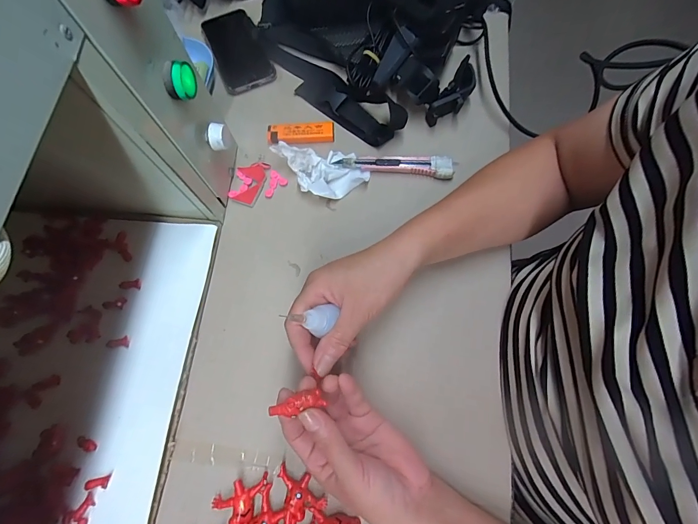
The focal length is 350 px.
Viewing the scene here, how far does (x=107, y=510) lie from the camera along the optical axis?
30.4 cm

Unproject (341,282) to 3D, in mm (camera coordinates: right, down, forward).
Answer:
(-6, 17, 288)

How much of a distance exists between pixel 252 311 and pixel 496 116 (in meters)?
0.366

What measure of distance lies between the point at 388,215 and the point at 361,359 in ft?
0.535

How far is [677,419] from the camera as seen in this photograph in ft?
0.622

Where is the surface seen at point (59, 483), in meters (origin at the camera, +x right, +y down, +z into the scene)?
(-0.253, 0.194, 0.309)

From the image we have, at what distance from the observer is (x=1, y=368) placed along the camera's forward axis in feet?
1.119

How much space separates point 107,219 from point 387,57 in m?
0.372

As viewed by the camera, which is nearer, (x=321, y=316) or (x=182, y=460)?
(x=321, y=316)

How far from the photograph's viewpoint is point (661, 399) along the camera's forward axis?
0.195 meters

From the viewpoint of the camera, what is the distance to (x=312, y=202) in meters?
0.405

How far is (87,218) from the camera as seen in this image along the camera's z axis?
39.6cm

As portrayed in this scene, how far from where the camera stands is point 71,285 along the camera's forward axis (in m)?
0.368

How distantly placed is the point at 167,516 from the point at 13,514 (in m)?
0.126

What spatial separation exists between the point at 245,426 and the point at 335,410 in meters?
0.096

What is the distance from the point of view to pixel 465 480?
1.034ft

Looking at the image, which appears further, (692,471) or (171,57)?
(171,57)

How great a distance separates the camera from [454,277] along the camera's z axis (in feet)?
1.209

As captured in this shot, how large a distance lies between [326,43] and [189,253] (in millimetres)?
326

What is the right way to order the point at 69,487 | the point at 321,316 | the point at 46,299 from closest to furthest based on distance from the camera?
the point at 321,316 → the point at 69,487 → the point at 46,299

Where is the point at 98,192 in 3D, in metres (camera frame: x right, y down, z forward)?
(-0.247, -0.068, 0.349)

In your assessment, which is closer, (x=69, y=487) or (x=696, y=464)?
(x=696, y=464)

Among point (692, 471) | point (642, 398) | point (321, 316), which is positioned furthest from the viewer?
point (321, 316)
